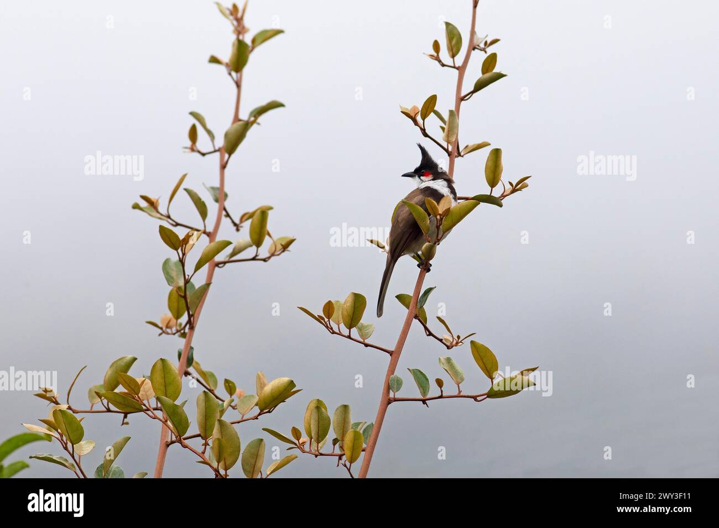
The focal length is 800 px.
Query: Which is at less depth: the perched bird @ <407, 222> or the spot at <208, 424>? Tell me briefly.
Result: Looks like the spot at <208, 424>.
Query: Distance of the spot at <173, 416> from camera < 90 centimetres?
Result: Yes.
Query: Is the spot at <166, 382> nearer than 39 centimetres to the camera or not?
Result: No.
Query: Can you measure the perched bird @ <407, 222> to the spot at <318, 418>? Tell me briefly.
Result: Estimated: 31.8 centimetres.
Query: How far are the spot at <208, 424> and the spot at <173, 416> from each other? Answer in a sentence.
Result: My estimate is 2.4 centimetres.
Query: Tell me the distance from the viewpoint to the spot at <318, 418>. Answer in a sentence.
Result: I'd say 54.4 centimetres.
